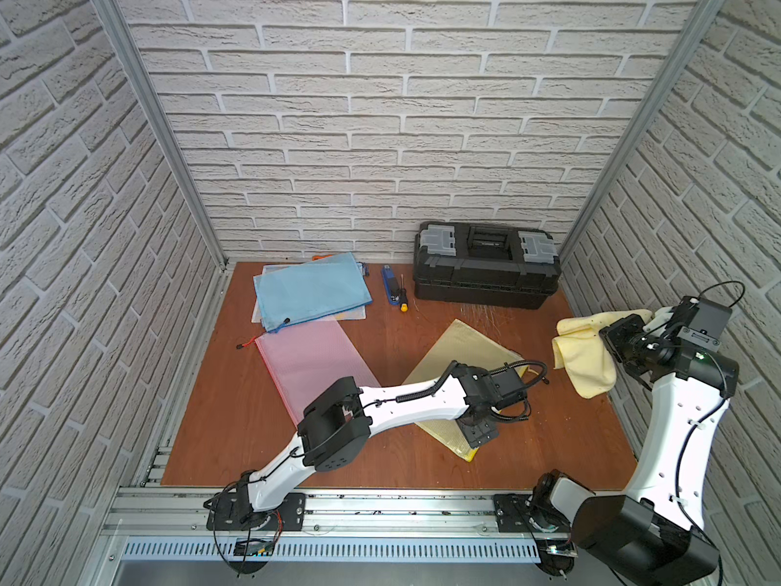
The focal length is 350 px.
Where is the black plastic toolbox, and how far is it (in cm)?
(493, 265), 99.8 cm
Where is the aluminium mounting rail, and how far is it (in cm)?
(400, 515), 77.2 cm
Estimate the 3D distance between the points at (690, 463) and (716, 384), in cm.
11.2
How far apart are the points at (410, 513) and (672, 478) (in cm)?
52.3
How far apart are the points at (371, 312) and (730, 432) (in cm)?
83.3
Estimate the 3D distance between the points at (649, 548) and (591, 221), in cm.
92.7
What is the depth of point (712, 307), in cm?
51.0
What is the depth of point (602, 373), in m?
0.723
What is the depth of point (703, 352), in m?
0.464
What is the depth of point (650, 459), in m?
0.431
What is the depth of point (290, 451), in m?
0.572
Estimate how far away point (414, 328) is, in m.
1.062
